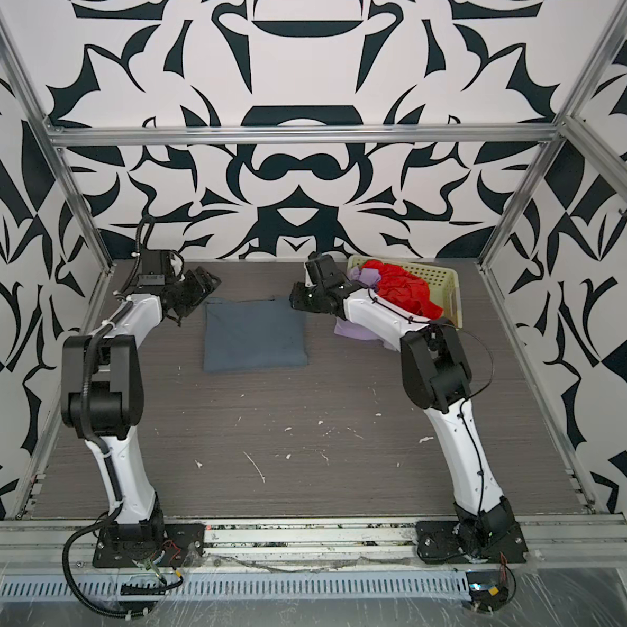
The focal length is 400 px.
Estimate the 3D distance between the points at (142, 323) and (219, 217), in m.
0.577
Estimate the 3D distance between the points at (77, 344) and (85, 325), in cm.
67.5
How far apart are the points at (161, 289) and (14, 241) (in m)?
0.386
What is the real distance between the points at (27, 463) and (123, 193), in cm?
70.1
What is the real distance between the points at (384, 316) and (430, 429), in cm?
20.7
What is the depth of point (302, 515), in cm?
79.0
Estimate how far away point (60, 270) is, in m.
1.041
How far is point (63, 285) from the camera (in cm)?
106.0
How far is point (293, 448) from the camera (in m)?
0.875
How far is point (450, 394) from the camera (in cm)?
64.9
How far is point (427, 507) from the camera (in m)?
0.800
